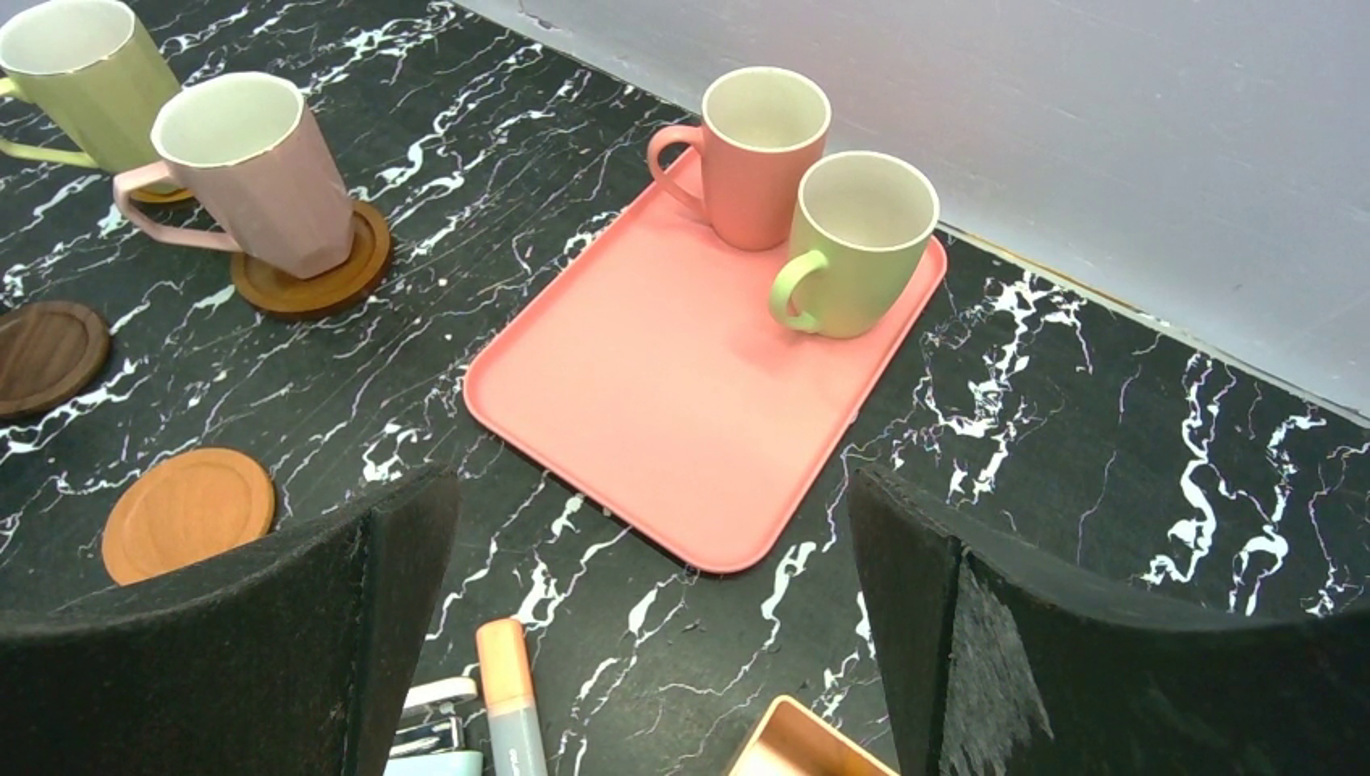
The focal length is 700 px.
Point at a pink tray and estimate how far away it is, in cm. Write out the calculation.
Pixel: (682, 404)
Edges: (583, 254), (847, 425)
Span in pixels = √((847 − 583)² + (425 − 254)²) = 315 px
Actual span ≈ 22.1 cm
Distance from the camera = focal length × actual span ÷ span in pixels = 700 × 22.1 ÷ 315 = 49.1 cm
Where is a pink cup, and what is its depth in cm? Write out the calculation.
Pixel: (220, 125)
Edges: (223, 249), (268, 75)
Span in pixels = √((268 − 223)² + (249 − 75)²) = 180 px
Actual span ≈ 11.3 cm
Distance from the camera = focal length × actual span ÷ span in pixels = 700 × 11.3 ÷ 180 = 43.9 cm
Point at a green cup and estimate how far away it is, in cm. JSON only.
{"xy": [83, 63], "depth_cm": 45.9}
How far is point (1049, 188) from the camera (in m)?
0.493
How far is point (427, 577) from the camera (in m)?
0.131
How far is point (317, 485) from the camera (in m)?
0.417
